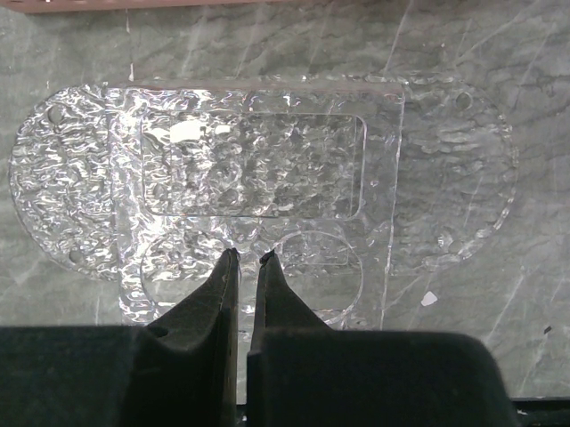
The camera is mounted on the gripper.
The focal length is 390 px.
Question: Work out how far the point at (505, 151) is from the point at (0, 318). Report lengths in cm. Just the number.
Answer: 32.8

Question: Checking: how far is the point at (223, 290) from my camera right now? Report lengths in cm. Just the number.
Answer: 10.3

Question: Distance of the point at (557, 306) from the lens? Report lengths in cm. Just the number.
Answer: 24.8

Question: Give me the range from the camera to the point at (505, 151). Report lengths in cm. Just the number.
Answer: 22.6

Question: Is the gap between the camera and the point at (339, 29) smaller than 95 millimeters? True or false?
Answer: false

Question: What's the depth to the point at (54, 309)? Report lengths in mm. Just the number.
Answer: 239

